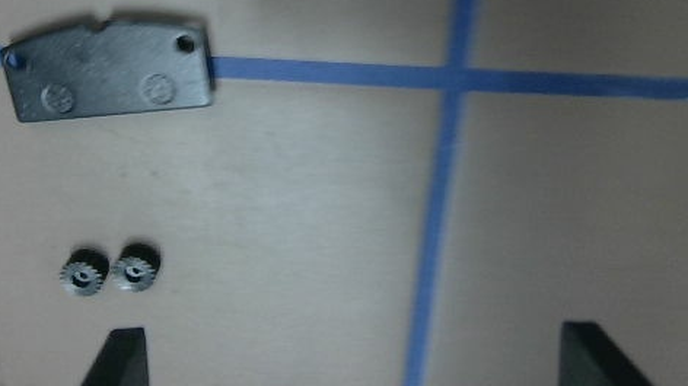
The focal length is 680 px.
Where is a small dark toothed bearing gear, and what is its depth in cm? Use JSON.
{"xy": [83, 273], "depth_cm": 33.6}
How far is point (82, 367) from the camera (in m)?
0.37
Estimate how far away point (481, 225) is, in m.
0.32
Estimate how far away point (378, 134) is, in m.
0.30
